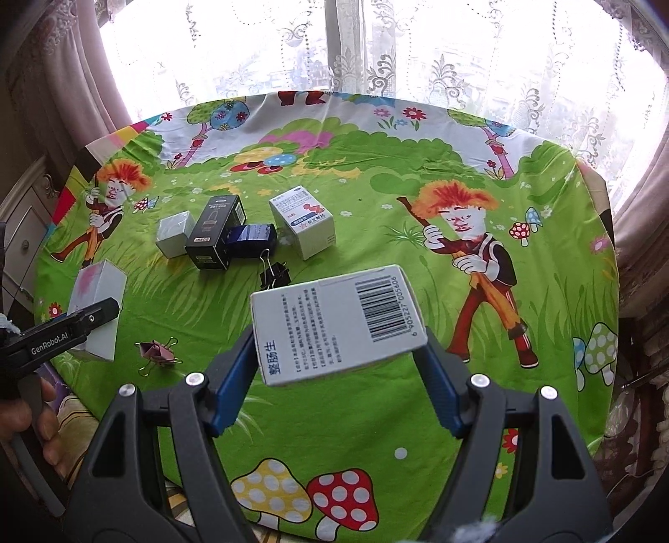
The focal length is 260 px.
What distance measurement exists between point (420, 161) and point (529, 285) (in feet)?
0.795

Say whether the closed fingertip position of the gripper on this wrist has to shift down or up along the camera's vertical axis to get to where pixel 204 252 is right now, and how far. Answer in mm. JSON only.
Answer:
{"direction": "up", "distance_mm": 43}

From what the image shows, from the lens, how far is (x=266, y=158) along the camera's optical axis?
1.320 ft

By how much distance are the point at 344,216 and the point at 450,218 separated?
133 millimetres

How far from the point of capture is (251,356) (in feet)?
0.302

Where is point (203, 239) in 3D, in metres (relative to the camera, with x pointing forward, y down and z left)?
(0.233, -0.019, 0.136)

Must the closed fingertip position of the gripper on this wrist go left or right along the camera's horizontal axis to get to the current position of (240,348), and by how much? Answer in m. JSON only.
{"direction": "left", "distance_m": 0.039}

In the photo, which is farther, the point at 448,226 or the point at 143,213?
the point at 143,213

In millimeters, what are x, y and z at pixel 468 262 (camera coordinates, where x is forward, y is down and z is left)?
(252, 4, -140)

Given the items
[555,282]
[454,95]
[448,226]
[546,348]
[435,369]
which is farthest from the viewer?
[454,95]

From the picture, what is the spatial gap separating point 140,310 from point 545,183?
0.543 meters

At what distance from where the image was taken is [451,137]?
1.267ft

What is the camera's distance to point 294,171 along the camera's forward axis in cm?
36.9

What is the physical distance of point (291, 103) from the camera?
0.451m

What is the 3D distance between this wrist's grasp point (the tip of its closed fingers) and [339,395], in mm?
85

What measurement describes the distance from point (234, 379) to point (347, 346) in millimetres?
43

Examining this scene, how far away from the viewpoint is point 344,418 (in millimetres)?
167

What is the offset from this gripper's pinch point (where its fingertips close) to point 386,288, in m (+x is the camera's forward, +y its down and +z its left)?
(-0.023, -0.024, -0.019)

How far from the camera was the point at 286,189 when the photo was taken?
33.8 cm

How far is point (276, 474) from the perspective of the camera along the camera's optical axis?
137 millimetres

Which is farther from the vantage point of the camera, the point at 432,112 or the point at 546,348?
the point at 432,112

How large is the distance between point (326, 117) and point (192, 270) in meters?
0.358

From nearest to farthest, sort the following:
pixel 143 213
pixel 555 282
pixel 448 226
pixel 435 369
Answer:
pixel 435 369, pixel 555 282, pixel 448 226, pixel 143 213

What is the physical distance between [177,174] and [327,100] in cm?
32.8

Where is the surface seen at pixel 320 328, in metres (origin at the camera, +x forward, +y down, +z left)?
(0.096, 0.027, 0.007)

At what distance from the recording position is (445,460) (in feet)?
0.452
